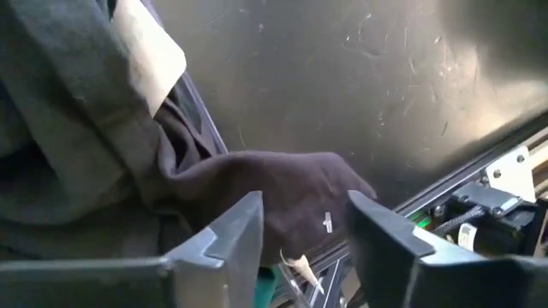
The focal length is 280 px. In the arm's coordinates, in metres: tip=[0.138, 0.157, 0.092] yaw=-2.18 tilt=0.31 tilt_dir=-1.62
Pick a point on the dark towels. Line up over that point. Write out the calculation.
Dark towels: at (282, 192)
Where the gripper would land: (290, 188)
Error right in the picture: about -0.004 m
Error up in the picture: about -0.001 m
Picture right, in the arm's axes = (cos(yaw), sin(yaw)) = (cos(-2.18), sin(-2.18)) = (-0.572, -0.820)
Picture up, in the arm's axes = (-sin(yaw), cos(yaw)) = (0.820, -0.572)
Move = error right * picture right + error up * picture up = -0.004 * (-0.572, -0.820) + (-0.001) * (0.820, -0.572) = (0.001, 0.004) m
Goal = tip + move = (0.138, 0.157) + (0.001, 0.004) = (0.139, 0.161) m
Distance to move = sqrt(0.001^2 + 0.004^2) = 0.004 m
Lined up to begin with (within 0.02 m)? 0.004 < 0.02, so yes
